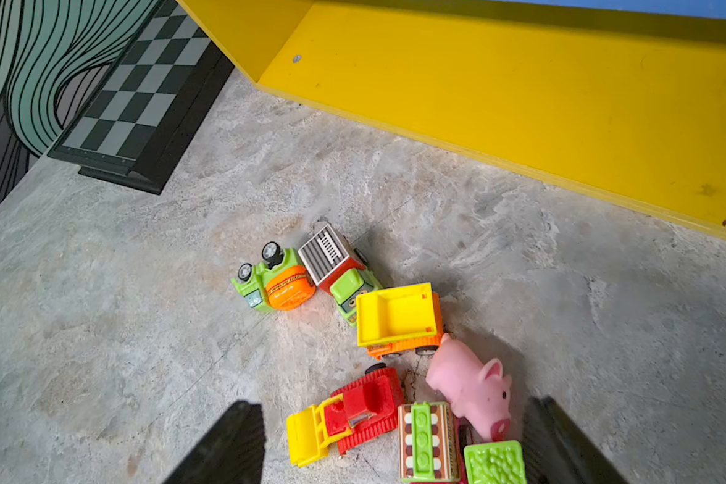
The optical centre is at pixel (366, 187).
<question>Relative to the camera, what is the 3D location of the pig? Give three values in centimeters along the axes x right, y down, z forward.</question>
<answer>4.2, 8.8, 19.2</answer>
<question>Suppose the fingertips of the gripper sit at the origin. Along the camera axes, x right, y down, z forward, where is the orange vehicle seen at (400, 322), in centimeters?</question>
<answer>0.9, 1.9, 12.8</answer>
